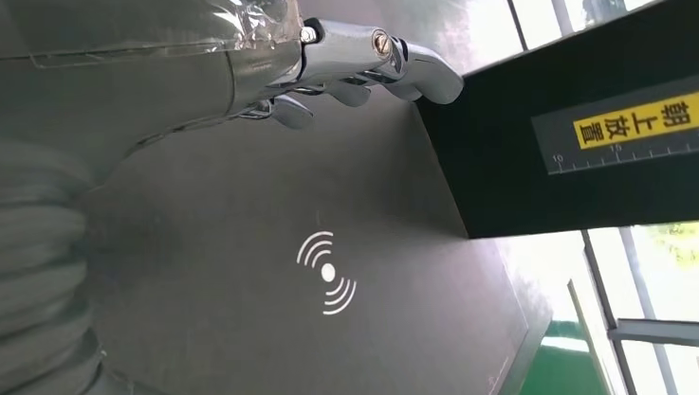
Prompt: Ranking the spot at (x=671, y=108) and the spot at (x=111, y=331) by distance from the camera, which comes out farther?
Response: the spot at (x=671, y=108)

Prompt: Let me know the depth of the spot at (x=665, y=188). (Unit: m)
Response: about 0.268 meters

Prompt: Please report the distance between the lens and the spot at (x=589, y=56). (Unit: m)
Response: about 0.261 meters

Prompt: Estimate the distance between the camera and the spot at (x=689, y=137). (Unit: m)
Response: about 0.245 meters

